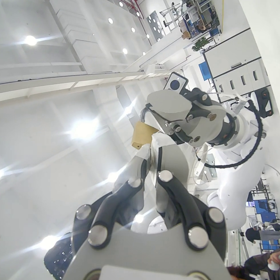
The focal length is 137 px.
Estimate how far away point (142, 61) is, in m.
4.839
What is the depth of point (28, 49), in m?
2.801
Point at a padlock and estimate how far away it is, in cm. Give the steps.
Location: (144, 135)
Opposite edges: (136, 148), (148, 125)
Span in the image = sqrt((148 - 136)^2 + (148 - 125)^2) = 26 px
Actual span ≈ 3.4 cm
Distance from the camera = focal length * actual span / span in the image = 137 * 3.4 / 26 = 17.9 cm
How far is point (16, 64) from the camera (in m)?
2.547
